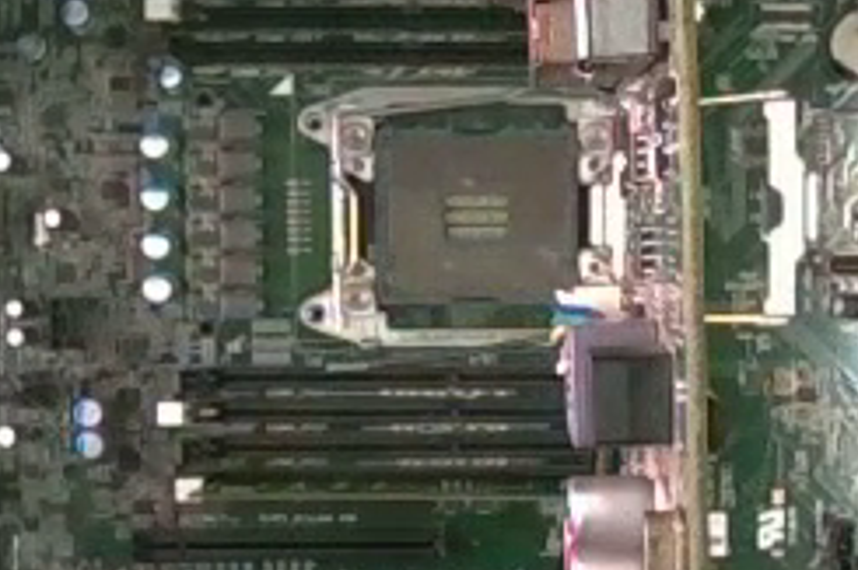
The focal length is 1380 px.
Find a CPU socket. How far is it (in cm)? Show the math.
Location: (478, 197)
Edges: (460, 85), (460, 344)
Size in pixels = 344 − 85 = 259 px
Real size ≈ 7.5 cm
Depth = focal length × real size / size in pixels = 1380 × 7.5 / 259 = 40.0 cm
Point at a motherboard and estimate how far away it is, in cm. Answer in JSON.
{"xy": [274, 278], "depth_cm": 40.3}
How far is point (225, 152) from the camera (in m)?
0.399
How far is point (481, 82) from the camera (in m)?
0.399
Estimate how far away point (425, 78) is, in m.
0.399
